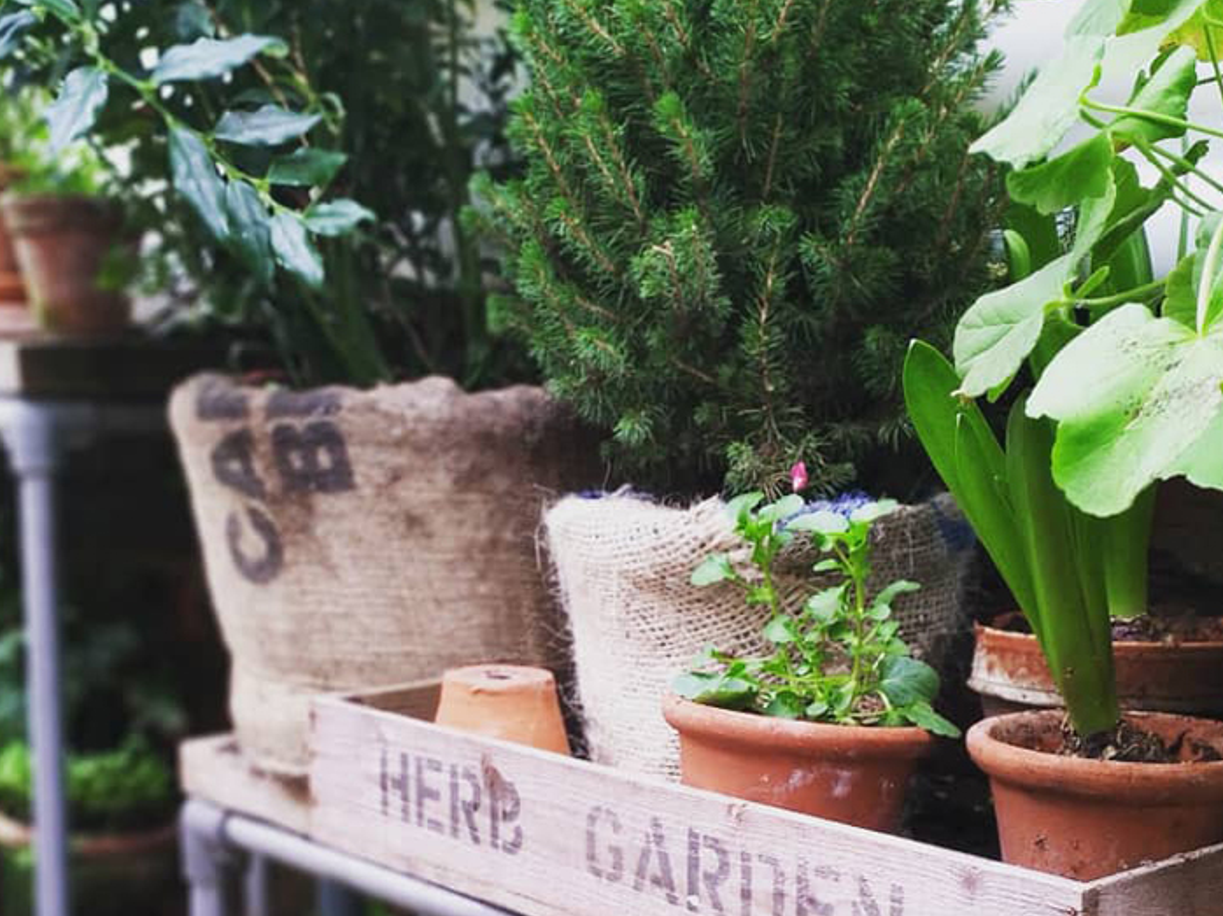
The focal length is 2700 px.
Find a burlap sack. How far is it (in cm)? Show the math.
Position in the image: (687, 619)
Edge pixels: (570, 629), (969, 556)
Size in the image = √((969 - 570)² + (629 - 556)²) = 406 px
Physical size ≈ 20.0 cm
Distance = focal length · physical size / size in the image = 2700 · 20.0 / 406 = 133.0 cm
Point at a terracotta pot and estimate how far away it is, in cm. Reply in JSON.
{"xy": [1139, 669], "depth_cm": 124.5}
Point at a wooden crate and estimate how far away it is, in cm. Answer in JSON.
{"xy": [819, 902], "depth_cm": 118.7}
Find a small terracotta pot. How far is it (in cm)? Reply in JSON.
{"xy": [1116, 792], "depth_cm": 112.7}
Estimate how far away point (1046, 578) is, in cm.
117.1
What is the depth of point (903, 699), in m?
1.238
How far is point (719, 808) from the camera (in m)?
1.224
